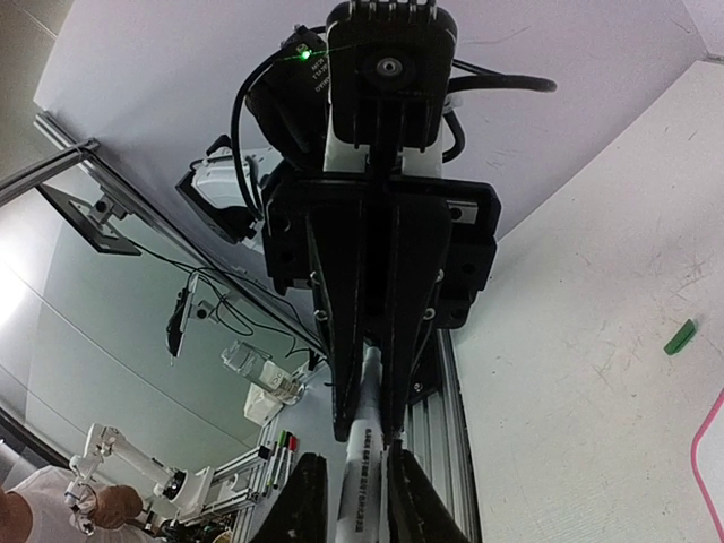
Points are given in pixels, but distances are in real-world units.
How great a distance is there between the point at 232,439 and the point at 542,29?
79.94 inches

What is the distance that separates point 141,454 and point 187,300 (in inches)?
18.55

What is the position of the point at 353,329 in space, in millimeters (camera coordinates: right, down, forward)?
(0, 18, 119)

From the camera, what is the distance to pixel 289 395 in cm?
91.0

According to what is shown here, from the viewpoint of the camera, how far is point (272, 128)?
0.21 m

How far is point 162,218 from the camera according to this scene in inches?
29.77

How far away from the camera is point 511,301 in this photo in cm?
56.2

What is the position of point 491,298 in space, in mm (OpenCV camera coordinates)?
(226, 44, 612)

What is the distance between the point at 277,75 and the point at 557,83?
58.5cm

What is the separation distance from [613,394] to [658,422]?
6.5 cm

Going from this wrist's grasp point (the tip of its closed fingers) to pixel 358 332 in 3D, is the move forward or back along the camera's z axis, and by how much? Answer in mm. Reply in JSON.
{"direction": "forward", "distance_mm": 26}

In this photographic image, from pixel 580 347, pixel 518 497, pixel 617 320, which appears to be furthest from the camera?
pixel 580 347

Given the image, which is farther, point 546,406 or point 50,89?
point 50,89

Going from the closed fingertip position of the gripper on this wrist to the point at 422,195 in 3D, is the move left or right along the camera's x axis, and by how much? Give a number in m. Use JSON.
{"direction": "right", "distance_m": 0.025}

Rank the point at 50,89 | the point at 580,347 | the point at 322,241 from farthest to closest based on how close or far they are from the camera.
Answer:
the point at 50,89 → the point at 580,347 → the point at 322,241

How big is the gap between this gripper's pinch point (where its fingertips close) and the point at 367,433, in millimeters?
9

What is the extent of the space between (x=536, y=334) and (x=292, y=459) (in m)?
0.54

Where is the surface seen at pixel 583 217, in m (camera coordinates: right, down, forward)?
(0.361, -0.084, 0.537)

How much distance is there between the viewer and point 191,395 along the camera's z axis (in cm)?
166.3

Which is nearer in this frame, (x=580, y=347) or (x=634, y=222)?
(x=580, y=347)

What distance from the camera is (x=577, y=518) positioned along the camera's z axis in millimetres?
270

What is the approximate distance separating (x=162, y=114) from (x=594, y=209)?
2.565 feet

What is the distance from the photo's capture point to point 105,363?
163.2cm

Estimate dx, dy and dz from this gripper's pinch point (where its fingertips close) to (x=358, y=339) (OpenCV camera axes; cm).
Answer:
(-0.1, -3.0, 2.5)

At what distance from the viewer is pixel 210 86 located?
0.62 metres

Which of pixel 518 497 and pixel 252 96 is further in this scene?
pixel 518 497

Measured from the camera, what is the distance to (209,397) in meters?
1.66
